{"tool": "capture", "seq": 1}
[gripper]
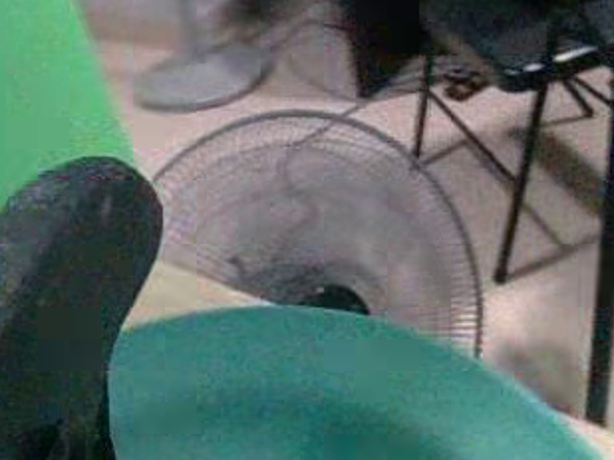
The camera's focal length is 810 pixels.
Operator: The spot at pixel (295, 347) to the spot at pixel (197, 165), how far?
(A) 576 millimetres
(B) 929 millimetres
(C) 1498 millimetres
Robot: (A) 576 millimetres
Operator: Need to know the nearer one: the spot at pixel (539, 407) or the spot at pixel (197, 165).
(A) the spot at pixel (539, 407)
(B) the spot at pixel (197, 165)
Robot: (A) the spot at pixel (539, 407)
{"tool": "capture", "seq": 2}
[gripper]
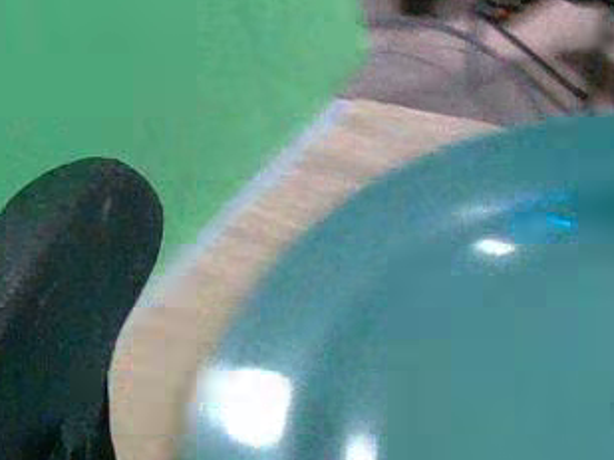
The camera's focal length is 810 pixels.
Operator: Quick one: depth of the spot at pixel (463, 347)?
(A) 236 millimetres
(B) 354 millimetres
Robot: (A) 236 millimetres
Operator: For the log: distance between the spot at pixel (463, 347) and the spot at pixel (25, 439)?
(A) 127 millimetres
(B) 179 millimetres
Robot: (B) 179 millimetres
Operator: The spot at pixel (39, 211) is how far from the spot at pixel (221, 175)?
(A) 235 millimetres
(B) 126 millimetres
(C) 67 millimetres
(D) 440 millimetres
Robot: (A) 235 millimetres
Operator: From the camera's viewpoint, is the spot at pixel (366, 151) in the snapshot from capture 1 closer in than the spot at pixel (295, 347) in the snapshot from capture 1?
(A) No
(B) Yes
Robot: (A) No
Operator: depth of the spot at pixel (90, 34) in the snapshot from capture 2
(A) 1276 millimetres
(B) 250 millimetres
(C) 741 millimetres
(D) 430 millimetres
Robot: (B) 250 millimetres
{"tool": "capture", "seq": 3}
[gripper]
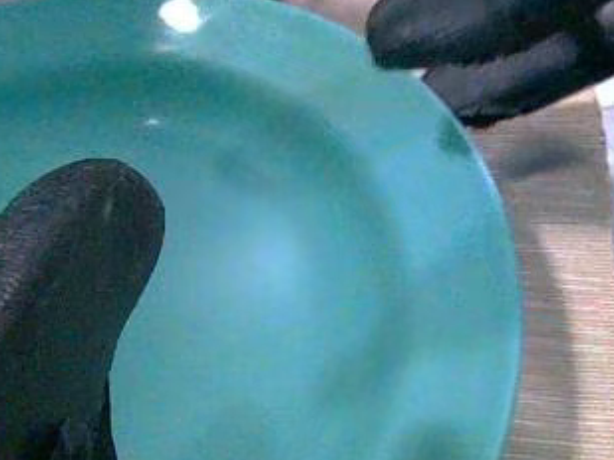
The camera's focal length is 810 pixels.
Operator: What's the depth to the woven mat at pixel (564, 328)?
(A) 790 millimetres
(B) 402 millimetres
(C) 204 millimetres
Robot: (C) 204 millimetres
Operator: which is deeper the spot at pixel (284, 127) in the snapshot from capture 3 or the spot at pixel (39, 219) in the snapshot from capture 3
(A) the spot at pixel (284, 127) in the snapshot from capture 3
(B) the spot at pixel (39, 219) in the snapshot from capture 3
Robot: (A) the spot at pixel (284, 127) in the snapshot from capture 3
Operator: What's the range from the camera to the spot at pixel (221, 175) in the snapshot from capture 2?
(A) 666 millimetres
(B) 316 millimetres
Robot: (B) 316 millimetres
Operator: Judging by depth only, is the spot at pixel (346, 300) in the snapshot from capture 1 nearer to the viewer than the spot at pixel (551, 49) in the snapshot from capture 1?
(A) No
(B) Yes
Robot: (B) Yes
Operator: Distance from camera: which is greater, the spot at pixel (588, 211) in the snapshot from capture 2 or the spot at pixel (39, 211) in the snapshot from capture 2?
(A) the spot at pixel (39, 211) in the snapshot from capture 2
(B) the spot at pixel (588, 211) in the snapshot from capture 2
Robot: (B) the spot at pixel (588, 211) in the snapshot from capture 2
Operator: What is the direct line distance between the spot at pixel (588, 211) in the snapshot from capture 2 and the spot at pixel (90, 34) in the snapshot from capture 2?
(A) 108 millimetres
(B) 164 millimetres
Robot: (B) 164 millimetres
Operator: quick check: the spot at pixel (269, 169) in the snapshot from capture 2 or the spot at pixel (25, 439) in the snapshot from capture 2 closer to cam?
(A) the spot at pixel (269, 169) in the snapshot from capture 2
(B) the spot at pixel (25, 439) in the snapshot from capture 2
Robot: (B) the spot at pixel (25, 439) in the snapshot from capture 2
